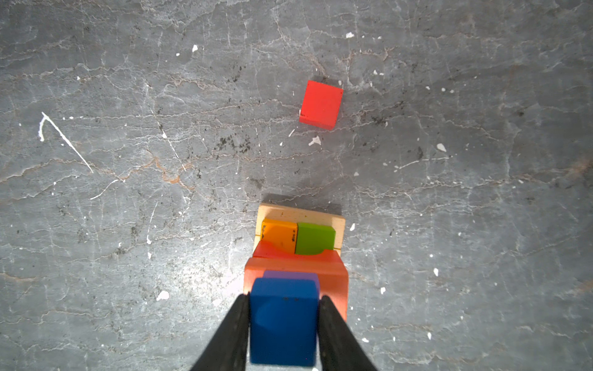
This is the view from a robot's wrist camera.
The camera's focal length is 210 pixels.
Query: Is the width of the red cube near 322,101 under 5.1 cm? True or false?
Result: True
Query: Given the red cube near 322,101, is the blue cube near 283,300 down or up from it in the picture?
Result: Down
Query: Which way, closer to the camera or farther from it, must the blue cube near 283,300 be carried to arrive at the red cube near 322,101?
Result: Farther
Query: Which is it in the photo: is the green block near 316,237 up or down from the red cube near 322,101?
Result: Down
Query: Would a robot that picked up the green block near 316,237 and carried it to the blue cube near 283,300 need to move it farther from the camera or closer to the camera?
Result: Closer
